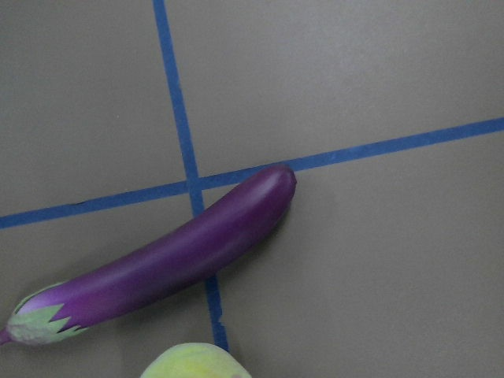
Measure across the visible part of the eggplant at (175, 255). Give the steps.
Real size ≈ 21.8 cm
Edge pixels: (17, 341), (293, 192)
Apparent size = √((293 - 17)² + (341 - 192)²) = 314 px
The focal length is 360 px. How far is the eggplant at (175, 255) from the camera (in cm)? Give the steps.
Depth = focal length · real size / apparent size = 360 · 21.8 / 314 = 25.0 cm
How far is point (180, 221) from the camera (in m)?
0.28
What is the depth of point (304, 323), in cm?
26.6
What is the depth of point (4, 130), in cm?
30.6
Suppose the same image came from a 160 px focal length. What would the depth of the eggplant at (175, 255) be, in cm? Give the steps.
Depth = focal length · real size / apparent size = 160 · 21.8 / 314 = 11.1 cm
